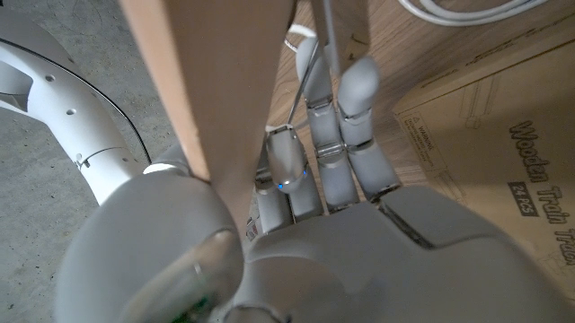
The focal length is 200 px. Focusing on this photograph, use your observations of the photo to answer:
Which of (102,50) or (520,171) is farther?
(102,50)

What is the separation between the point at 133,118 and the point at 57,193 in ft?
0.962

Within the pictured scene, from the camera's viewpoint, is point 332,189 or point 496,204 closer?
point 332,189

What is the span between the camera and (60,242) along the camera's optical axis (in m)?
0.592

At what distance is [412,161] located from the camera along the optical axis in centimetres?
28.0

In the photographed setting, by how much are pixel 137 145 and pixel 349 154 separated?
82.0 centimetres

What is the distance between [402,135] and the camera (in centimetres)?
27.2

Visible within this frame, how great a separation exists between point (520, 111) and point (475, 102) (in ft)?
0.078

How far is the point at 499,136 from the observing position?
0.486 ft

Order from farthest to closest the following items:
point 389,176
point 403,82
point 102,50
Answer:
point 102,50 → point 403,82 → point 389,176

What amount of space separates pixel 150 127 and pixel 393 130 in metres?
0.792

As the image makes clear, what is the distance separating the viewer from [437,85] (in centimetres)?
16.2

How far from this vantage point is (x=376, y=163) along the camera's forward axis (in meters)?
0.098

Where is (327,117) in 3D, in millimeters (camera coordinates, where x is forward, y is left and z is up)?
(105, -23, 24)

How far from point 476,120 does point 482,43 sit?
2.96 inches

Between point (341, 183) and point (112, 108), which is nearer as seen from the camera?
point (341, 183)

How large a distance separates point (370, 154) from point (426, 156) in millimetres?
134

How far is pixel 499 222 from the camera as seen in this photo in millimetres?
179

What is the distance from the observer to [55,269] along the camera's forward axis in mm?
580

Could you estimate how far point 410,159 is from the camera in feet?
0.924

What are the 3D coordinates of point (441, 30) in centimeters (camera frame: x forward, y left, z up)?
(19.0, -15.0, 11.9)

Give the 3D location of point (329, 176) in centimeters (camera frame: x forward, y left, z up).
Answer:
(10.5, -2.4, -0.5)

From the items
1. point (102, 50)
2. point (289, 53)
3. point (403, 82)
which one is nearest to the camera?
point (403, 82)
